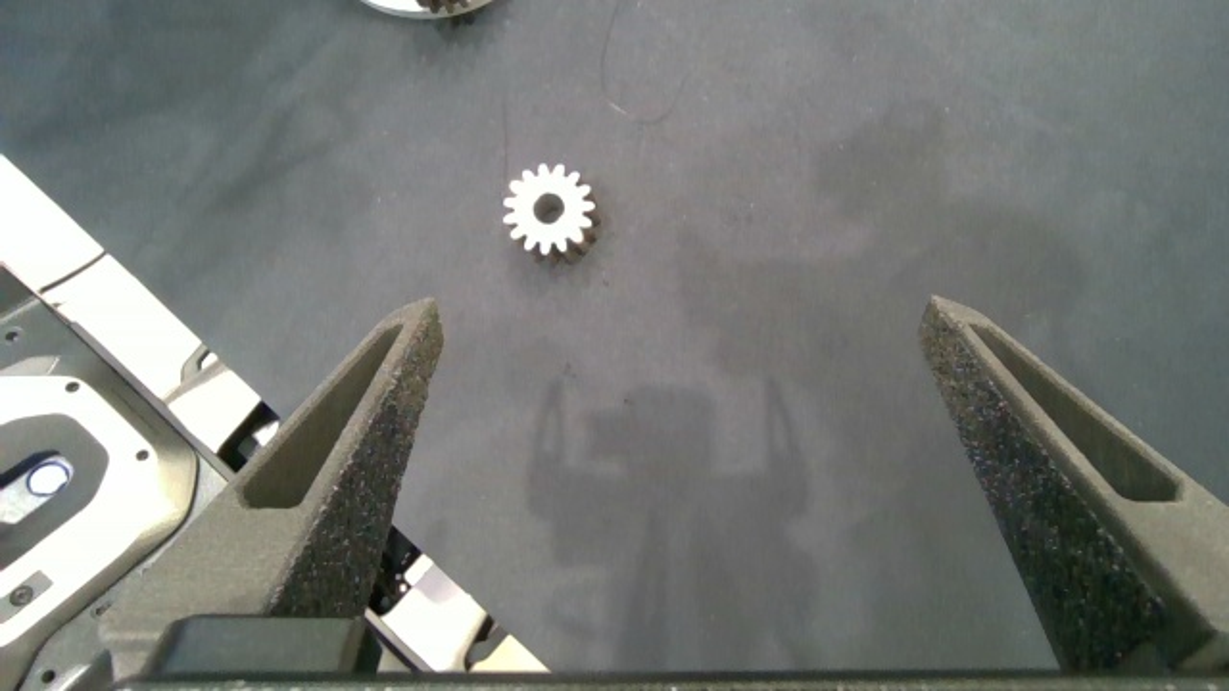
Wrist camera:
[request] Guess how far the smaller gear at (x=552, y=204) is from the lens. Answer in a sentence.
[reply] It's 0.293 m away.
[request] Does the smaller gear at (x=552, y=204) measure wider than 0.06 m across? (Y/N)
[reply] N
